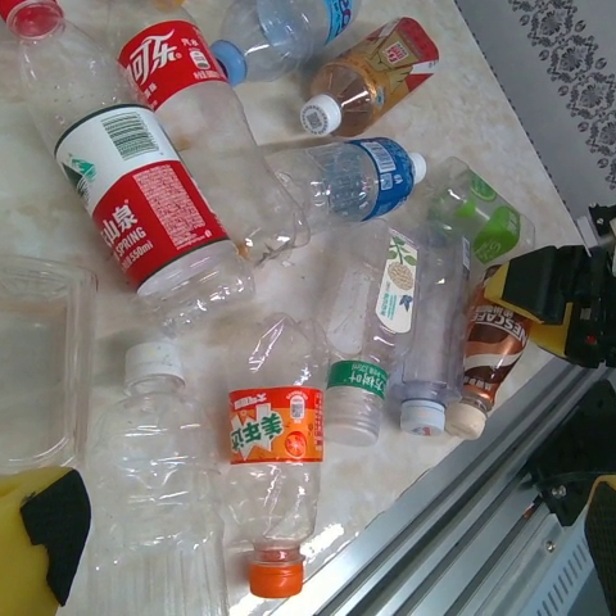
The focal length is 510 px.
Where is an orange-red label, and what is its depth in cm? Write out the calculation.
Pixel: (277, 422)
Edges: (229, 426), (322, 423)
Apparent size = √((322 - 229)² + (426 - 423)²) = 93 px
Physical size ≈ 5.3 cm
Depth = focal length · physical size / apparent size = 510 · 5.3 / 93 = 29.1 cm
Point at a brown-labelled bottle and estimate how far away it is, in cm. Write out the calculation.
Pixel: (365, 82)
Edges: (344, 53), (389, 109)
Apparent size = √((389 - 344)² + (109 - 53)²) = 72 px
Physical size ≈ 6.0 cm
Depth = focal length · physical size / apparent size = 510 · 6.0 / 72 = 42.5 cm
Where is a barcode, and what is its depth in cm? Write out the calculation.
Pixel: (126, 128)
Edges: (117, 114), (141, 153)
Apparent size = √((141 - 117)² + (153 - 114)²) = 46 px
Physical size ≈ 2.5 cm
Depth = focal length · physical size / apparent size = 510 · 2.5 / 46 = 27.7 cm
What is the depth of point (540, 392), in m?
0.52
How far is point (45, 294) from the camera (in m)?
0.28
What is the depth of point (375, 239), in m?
0.37
